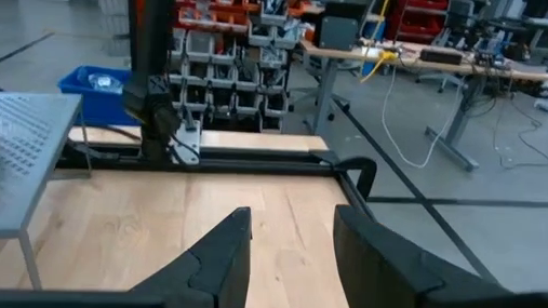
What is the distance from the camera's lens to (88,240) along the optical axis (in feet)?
1.57

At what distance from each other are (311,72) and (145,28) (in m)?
2.71

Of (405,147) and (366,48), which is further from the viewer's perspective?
(405,147)

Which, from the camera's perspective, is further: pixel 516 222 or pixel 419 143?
pixel 419 143

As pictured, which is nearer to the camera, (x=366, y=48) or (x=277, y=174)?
(x=277, y=174)

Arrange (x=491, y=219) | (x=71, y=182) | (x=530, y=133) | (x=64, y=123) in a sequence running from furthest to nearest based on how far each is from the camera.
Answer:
1. (x=530, y=133)
2. (x=491, y=219)
3. (x=71, y=182)
4. (x=64, y=123)

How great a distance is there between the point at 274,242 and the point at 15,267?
0.35 meters

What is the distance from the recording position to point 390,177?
2.40m

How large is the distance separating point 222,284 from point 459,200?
8.339ft

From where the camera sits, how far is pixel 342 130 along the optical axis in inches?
116.34

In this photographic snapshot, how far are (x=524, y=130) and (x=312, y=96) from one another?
2.08m

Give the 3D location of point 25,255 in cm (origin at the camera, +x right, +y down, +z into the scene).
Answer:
(-22.4, 9.1, 29.7)

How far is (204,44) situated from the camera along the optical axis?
2173 millimetres

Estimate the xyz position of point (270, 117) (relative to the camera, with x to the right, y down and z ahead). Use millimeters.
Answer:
(-26, -247, 2358)

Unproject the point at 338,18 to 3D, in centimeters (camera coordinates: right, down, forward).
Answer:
(38.2, -80.3, 210.3)

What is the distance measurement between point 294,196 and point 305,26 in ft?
6.33

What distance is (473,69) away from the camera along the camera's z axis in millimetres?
2299

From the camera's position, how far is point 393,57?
2.19 m

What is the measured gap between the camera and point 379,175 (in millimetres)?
2410

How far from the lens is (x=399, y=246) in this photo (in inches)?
3.02

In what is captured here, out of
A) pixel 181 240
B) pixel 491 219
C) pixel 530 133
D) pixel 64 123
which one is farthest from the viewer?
pixel 530 133

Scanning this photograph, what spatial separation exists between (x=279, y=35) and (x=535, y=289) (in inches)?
73.23

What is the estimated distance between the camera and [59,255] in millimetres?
449
